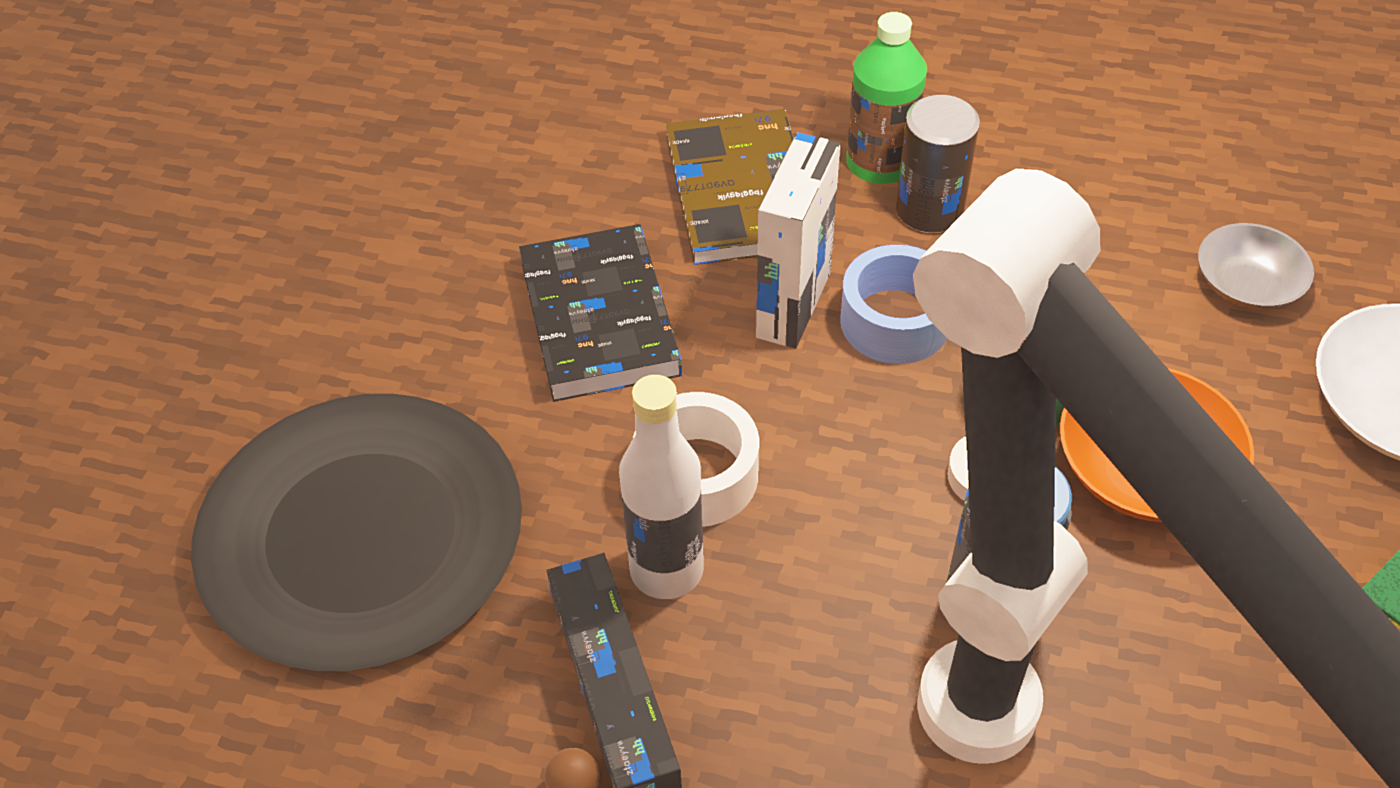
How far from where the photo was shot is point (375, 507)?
1233mm

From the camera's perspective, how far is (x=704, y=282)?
1.386 meters

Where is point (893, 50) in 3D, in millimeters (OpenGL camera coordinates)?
(178, 315, -1355)

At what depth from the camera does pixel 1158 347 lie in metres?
1.327

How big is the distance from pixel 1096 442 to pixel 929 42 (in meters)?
0.939

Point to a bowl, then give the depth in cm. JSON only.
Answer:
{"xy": [1255, 266], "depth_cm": 138.0}

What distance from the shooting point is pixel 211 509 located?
48.11 inches

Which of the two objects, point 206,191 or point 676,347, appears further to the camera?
point 206,191

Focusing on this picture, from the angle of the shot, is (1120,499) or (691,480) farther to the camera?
(1120,499)

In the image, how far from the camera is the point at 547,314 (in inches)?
52.45

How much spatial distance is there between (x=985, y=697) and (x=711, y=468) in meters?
0.324

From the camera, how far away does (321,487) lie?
1.246 metres

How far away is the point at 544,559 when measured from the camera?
47.37 inches

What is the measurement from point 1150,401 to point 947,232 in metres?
0.133

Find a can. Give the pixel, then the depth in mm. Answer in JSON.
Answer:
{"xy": [936, 162], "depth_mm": 1342}

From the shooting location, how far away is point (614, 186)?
4.812ft

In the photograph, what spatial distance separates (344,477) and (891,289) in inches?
20.59

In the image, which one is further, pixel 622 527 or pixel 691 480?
pixel 622 527

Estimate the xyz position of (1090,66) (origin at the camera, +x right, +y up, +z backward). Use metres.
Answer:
(0.414, 0.347, -1.564)
